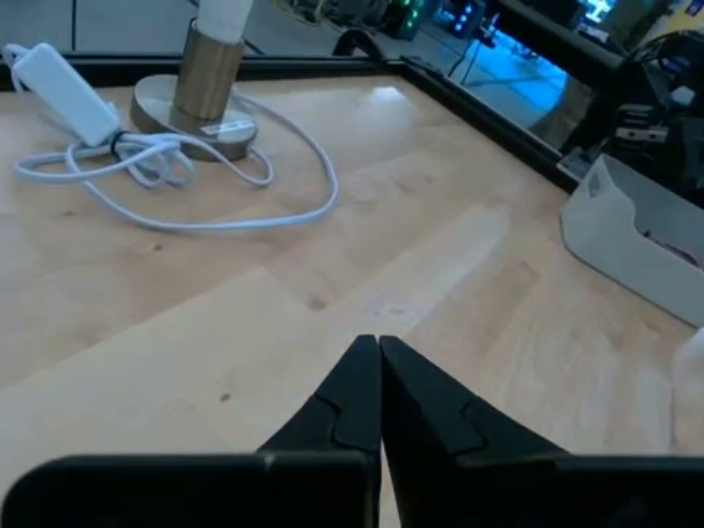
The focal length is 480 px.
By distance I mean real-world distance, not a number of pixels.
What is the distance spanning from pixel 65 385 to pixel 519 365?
0.282 metres

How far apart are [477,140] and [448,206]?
25.3cm

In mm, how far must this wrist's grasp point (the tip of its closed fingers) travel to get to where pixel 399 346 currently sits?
11

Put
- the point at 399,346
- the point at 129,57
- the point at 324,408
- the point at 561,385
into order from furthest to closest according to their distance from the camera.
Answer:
the point at 129,57 > the point at 561,385 > the point at 399,346 > the point at 324,408

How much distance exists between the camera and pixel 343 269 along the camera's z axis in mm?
335

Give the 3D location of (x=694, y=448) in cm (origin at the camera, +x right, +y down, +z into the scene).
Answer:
(25.4, 13.7, 35.9)

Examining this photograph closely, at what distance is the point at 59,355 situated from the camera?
7.95 inches

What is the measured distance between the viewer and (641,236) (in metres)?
0.500

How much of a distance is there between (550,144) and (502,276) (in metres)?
0.451

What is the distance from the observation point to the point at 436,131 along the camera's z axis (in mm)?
639

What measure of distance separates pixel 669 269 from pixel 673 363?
11.6 centimetres

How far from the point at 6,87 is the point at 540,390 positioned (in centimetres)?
42.2

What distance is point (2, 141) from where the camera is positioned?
279mm

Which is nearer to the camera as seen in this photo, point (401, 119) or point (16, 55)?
point (16, 55)

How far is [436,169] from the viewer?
543 mm

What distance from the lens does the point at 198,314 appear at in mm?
252

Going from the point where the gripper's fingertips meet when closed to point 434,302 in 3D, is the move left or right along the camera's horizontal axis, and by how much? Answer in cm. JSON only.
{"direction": "right", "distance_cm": 5.5}

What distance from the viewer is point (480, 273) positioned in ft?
1.357

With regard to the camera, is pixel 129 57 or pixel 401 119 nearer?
pixel 129 57

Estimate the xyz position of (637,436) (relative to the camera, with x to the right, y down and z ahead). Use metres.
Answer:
(0.201, 0.121, 0.339)

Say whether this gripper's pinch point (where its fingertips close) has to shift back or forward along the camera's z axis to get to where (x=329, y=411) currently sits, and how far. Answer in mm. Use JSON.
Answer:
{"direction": "back", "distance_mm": 40}

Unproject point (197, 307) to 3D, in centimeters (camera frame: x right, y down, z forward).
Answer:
(-8.4, 2.4, 25.5)

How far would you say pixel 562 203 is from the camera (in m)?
0.646

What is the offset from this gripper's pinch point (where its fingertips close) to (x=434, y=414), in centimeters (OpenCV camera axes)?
(0.7, 0.2, -4.1)

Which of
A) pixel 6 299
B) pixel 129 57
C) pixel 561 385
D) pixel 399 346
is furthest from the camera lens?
pixel 129 57

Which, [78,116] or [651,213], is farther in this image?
[651,213]

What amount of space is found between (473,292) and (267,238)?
6.73 inches
